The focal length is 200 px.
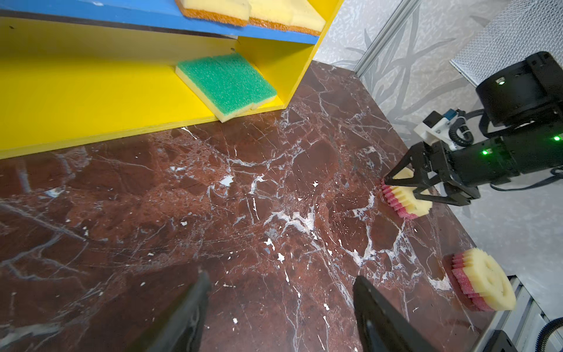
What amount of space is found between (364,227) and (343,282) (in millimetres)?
107

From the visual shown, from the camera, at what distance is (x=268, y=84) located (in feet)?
1.279

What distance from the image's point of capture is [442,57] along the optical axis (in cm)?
56.8

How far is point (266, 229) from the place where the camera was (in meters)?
0.274

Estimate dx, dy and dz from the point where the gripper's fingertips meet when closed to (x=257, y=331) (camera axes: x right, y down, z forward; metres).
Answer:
(-0.024, 0.105, 0.117)

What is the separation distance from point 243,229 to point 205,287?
0.170 meters

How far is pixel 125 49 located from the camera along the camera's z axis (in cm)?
31.2

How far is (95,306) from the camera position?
17.1cm

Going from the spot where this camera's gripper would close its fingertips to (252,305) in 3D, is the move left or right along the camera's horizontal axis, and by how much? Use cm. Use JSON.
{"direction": "left", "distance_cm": 3.1}

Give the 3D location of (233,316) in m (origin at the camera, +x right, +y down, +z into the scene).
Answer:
(-0.050, 0.139, 0.209)

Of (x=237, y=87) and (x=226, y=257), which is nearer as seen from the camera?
(x=226, y=257)

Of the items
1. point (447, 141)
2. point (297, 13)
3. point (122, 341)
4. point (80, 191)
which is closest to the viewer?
point (122, 341)

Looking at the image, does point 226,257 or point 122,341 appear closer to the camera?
point 122,341

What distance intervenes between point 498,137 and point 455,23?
46.3 cm

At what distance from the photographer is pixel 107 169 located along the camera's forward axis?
0.228m

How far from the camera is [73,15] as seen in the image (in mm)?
146

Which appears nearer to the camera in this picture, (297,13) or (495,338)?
(297,13)

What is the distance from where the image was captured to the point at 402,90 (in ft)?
2.175

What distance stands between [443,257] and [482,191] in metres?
0.259

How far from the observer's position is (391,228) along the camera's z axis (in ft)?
1.251

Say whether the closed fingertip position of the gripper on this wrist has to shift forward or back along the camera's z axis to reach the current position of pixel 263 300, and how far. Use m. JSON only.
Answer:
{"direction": "forward", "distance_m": 0.134}

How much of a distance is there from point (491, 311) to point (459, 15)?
67.0 cm

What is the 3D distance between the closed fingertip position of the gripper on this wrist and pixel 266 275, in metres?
0.163

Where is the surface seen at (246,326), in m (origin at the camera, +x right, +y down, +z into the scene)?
(-0.036, 0.150, 0.209)

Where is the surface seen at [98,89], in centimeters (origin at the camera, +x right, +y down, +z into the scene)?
(-24.0, -10.6, 25.9)

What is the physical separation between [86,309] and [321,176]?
336 mm

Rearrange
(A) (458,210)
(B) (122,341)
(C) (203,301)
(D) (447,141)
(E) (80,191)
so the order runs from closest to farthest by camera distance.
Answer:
1. (C) (203,301)
2. (B) (122,341)
3. (E) (80,191)
4. (D) (447,141)
5. (A) (458,210)
